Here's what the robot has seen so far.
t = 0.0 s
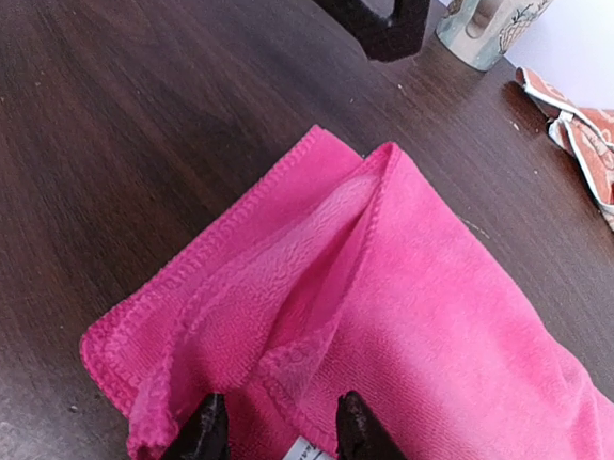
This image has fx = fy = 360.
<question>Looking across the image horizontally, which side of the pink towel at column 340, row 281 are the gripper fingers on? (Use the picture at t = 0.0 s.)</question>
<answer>Left.</answer>
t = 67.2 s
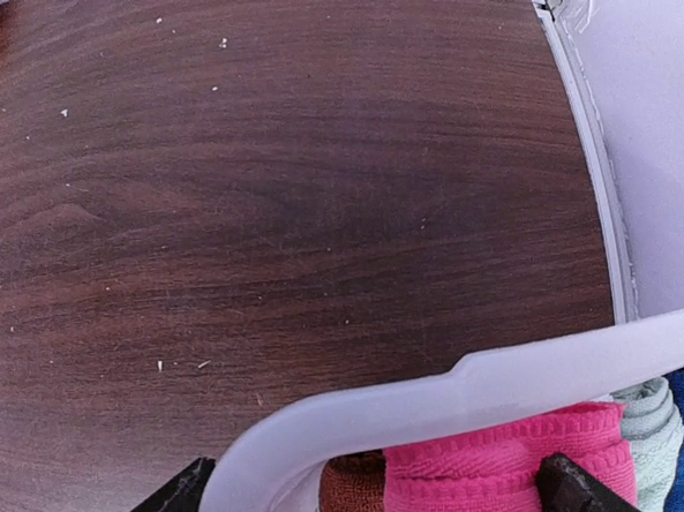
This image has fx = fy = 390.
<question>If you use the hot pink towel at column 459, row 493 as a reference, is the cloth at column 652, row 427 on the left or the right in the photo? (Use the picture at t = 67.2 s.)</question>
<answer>Right.</answer>
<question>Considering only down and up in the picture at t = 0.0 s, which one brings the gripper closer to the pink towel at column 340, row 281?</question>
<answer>Up.</answer>
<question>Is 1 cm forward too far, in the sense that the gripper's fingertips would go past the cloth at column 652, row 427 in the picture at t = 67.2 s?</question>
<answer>No.</answer>
